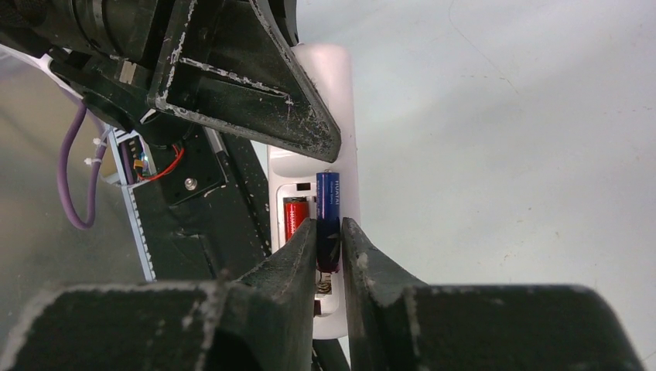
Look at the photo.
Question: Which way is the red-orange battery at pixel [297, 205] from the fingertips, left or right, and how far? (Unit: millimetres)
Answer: Left: 15 mm

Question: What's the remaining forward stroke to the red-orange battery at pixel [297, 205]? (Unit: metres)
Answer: 0.008 m

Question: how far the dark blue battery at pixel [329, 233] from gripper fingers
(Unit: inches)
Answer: 0.6 in

